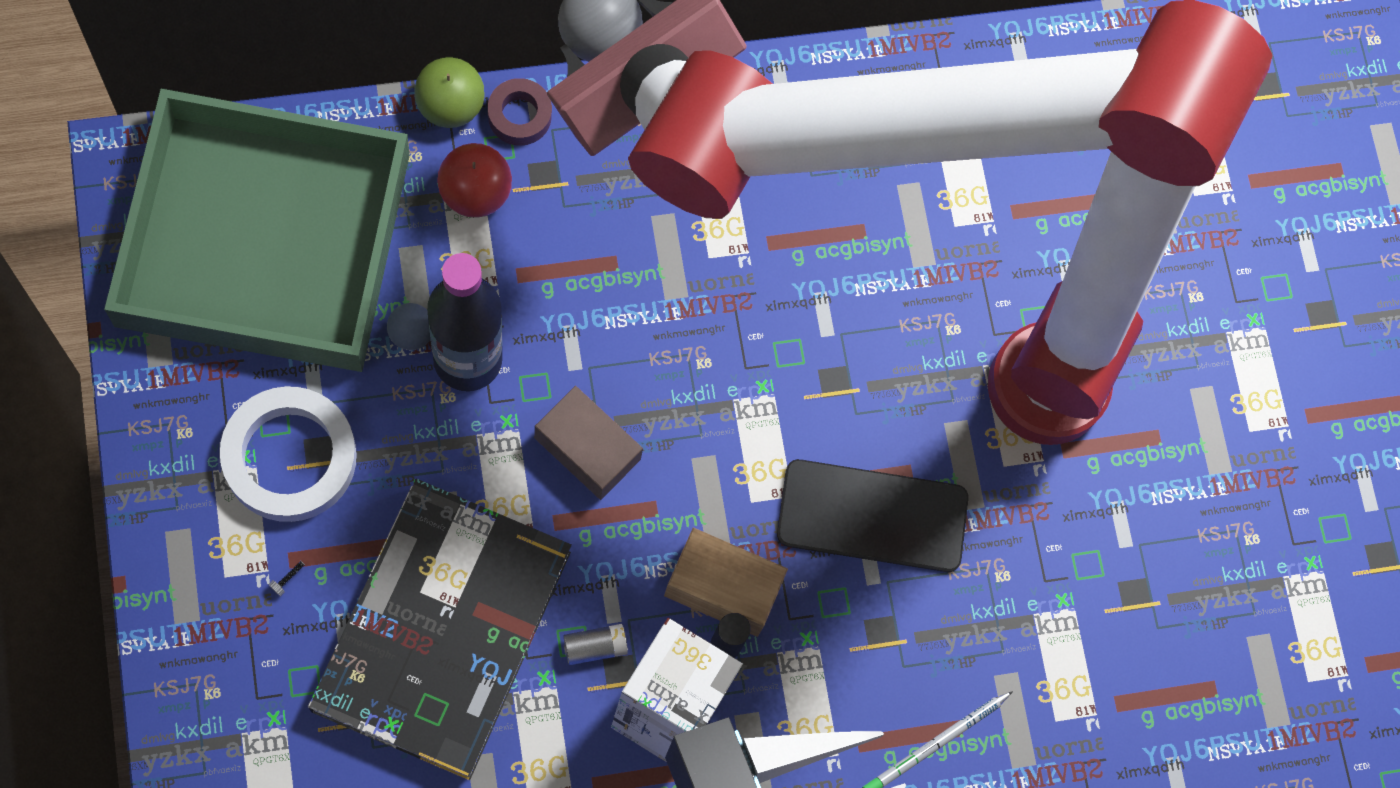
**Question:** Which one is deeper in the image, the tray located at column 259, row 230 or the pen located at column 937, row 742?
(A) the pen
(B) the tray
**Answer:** B

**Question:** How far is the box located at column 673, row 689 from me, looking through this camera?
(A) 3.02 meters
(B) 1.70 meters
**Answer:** B

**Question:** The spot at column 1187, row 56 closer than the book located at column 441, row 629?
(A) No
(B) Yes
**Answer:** B

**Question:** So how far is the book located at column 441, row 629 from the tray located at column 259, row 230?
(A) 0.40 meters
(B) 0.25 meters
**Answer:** A

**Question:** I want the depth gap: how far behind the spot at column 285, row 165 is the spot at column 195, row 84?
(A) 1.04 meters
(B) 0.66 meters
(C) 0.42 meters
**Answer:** C

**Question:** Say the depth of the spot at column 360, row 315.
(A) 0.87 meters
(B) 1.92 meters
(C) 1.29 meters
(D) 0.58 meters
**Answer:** B

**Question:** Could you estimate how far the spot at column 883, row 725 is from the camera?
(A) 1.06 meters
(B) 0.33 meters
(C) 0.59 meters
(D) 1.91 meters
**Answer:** D

